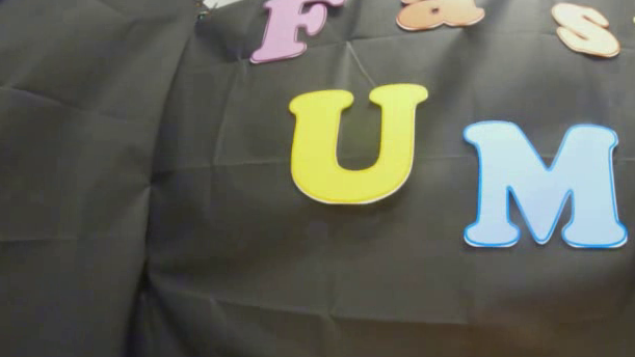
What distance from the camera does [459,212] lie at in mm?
698

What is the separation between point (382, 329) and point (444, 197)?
37.7 centimetres

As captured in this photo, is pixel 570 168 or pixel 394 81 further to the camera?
pixel 394 81

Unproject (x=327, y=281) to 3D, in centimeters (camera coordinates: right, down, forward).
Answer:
(1.9, 27.7, 75.8)

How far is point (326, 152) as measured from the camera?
2.964 ft

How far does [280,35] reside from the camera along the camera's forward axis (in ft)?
3.929

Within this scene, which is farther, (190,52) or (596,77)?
(190,52)

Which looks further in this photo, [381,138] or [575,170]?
[381,138]

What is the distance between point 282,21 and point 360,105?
64.2 centimetres

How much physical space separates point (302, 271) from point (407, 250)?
0.874 ft

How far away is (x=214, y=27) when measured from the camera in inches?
52.93

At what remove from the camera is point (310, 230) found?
82.2 cm

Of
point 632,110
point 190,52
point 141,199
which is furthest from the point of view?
point 190,52

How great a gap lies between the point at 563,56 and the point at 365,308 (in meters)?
0.974

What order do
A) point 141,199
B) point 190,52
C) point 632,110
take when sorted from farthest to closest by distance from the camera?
1. point 190,52
2. point 141,199
3. point 632,110

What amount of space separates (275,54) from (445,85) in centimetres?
64.4

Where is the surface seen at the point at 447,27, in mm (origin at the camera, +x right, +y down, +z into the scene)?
(371, -574, 916)

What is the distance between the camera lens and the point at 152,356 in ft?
2.905

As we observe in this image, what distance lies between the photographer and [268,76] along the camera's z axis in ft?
3.567

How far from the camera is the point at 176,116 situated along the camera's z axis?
1.177 meters

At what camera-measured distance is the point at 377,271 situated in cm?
72.3

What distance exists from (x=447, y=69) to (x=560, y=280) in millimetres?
705

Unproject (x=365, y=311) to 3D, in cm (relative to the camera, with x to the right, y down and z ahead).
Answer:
(10.2, 34.5, 69.8)
